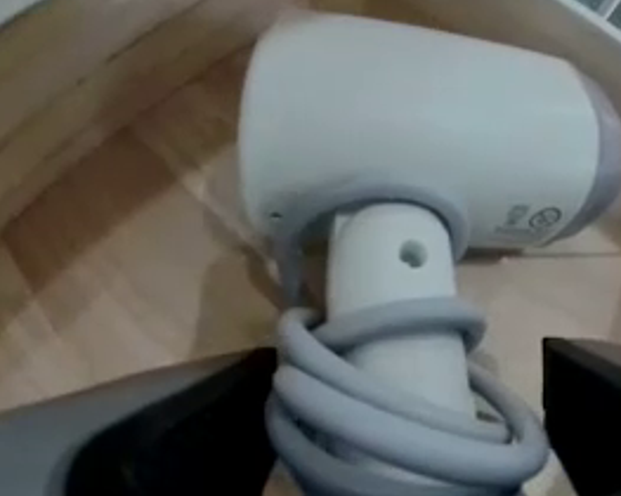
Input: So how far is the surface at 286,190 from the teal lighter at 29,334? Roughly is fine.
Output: Teal lighter not visible.
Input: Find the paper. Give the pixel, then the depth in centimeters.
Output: Not in frame.
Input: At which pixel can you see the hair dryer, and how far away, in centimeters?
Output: 430,147, 9 cm
